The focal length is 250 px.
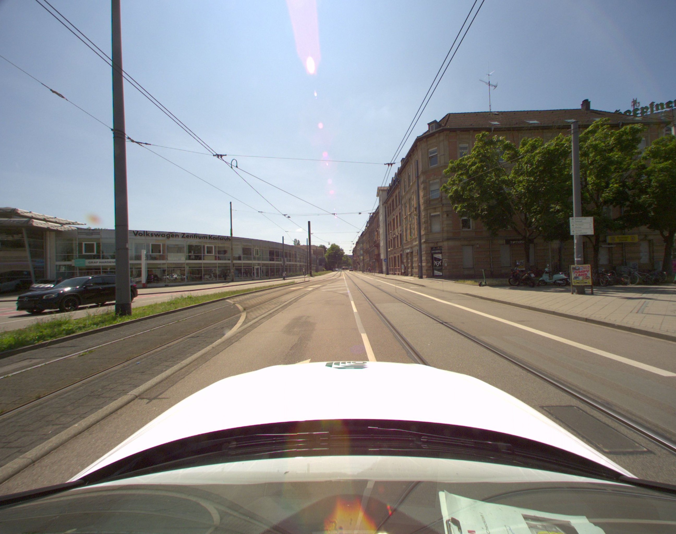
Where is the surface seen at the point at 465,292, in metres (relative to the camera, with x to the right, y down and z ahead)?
(6.77, 1.44, 13.92)

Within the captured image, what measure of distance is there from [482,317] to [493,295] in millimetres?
5346

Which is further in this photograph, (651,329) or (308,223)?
(308,223)

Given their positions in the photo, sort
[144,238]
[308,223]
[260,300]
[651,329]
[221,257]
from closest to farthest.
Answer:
[651,329]
[260,300]
[144,238]
[221,257]
[308,223]

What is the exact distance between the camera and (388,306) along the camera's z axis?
9841 mm

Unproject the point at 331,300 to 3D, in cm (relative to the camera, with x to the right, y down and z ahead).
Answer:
(-54, 166, 1223)

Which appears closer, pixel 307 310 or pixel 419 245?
pixel 307 310

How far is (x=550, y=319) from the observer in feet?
23.3

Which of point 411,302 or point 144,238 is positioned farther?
point 144,238

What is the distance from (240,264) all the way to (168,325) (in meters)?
38.2

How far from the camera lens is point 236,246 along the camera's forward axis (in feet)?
139

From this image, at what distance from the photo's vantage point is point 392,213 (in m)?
45.4

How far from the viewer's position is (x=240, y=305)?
1138 cm

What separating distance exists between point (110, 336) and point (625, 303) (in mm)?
15024

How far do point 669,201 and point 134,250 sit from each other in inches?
2094

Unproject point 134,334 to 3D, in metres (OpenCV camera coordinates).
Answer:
(-5.16, 1.70, 6.29)

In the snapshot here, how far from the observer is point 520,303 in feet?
30.3

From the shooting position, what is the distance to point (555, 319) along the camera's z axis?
7065 mm

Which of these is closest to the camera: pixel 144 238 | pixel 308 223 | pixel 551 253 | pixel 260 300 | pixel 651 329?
pixel 651 329

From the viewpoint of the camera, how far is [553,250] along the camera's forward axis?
2652cm

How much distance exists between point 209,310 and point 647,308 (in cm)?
1440

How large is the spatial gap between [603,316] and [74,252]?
46535 mm

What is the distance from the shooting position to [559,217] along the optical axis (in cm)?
1769
